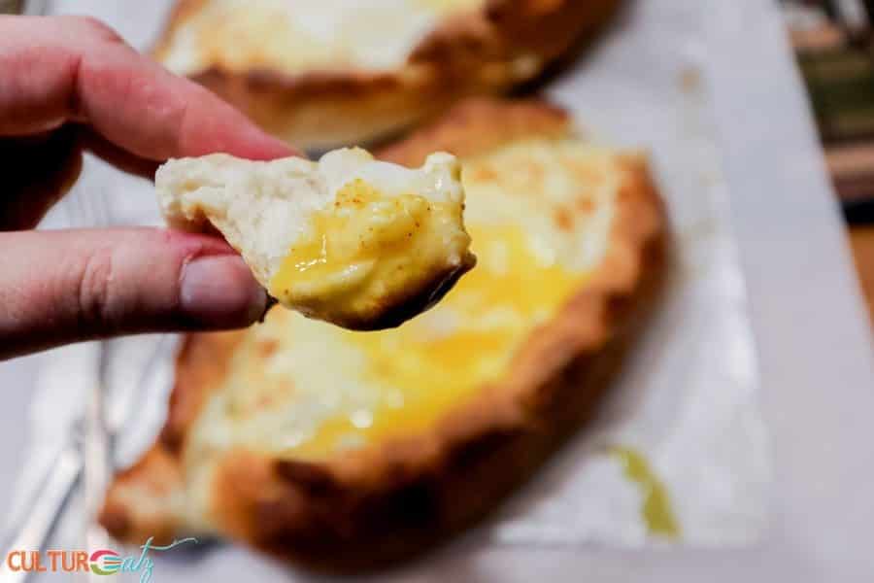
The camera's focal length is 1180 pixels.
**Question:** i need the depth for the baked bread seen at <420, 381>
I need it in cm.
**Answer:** Close to 34.1 centimetres.

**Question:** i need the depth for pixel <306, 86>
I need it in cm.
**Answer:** Close to 41.0 centimetres.

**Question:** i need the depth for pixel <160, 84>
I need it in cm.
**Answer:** Close to 28.5 centimetres.

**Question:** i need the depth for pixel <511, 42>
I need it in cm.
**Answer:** Close to 42.8 centimetres.

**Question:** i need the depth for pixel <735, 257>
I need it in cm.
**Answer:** Close to 39.4 centimetres.

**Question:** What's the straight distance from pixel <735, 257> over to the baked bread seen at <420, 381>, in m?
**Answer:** About 0.123 metres, straight-line.

